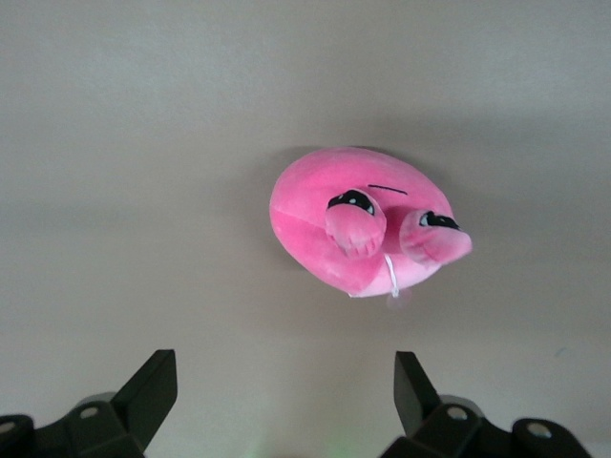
distance, fingertips to the small pale pink plush (metres) = 0.128
